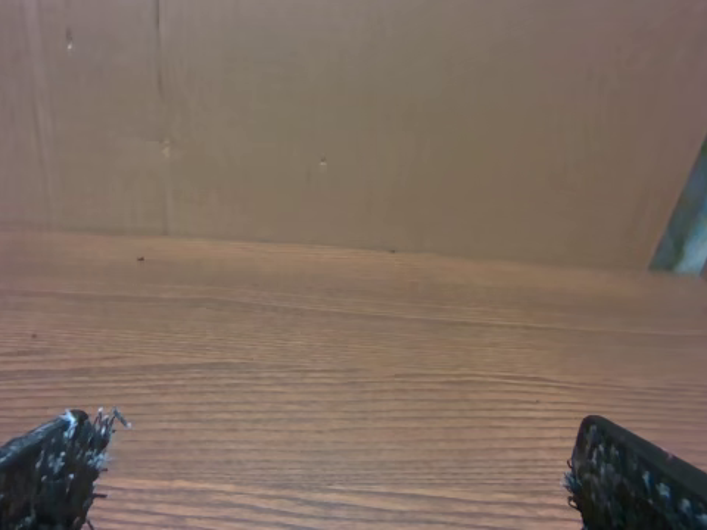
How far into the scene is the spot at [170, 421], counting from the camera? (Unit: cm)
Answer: 33.5
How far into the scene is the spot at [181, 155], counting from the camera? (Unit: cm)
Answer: 58.3
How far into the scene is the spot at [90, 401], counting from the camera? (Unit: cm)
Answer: 34.4
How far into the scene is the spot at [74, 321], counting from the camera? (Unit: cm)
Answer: 43.0
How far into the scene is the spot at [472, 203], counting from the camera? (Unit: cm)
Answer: 63.2
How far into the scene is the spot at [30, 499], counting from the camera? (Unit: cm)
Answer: 6.9
